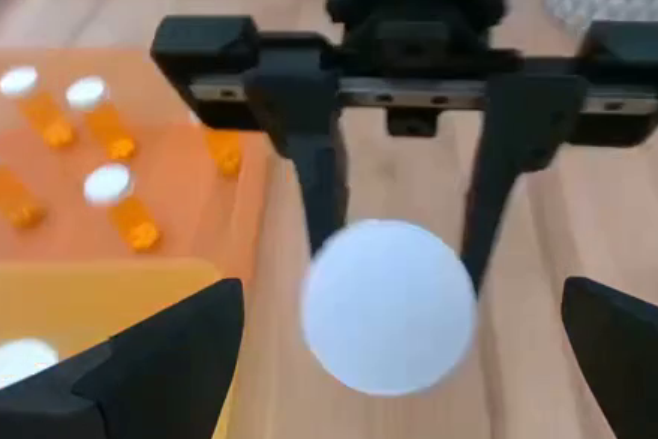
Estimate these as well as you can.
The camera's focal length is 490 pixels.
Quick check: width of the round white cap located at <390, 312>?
Approximately 4.4cm.
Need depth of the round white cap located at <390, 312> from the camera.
Approximately 12.1cm.
